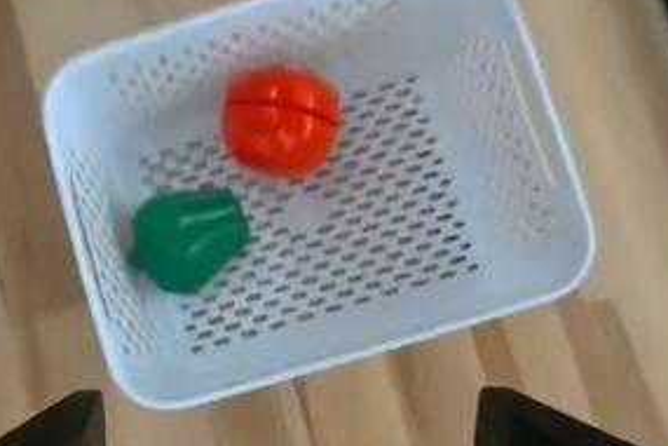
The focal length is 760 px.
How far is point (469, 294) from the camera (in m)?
0.369
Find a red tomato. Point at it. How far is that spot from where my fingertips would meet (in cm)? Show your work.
Where the fingertips would meet: pixel (301, 421), depth ~ 10.9 cm
Red tomato: pixel (282, 116), depth ~ 33.6 cm
Forward = object depth - fingertip depth = 33.6 - 10.9 = 22.7 cm
Right of the fingertips ~ 1.3 cm
Down from the fingertips ~ -9.6 cm
Straight-line distance = sqrt(forward**2 + right**2 + down**2) = sqrt(22.7**2 + 1.3**2 + (-9.6)**2) = 24.7 cm
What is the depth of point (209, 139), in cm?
38.9
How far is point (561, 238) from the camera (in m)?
0.307
